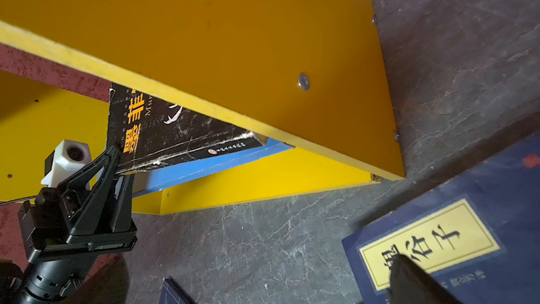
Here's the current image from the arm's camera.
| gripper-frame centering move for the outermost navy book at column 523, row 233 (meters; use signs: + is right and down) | 0.15, 0.04 |
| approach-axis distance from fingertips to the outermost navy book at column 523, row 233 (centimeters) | 5 |
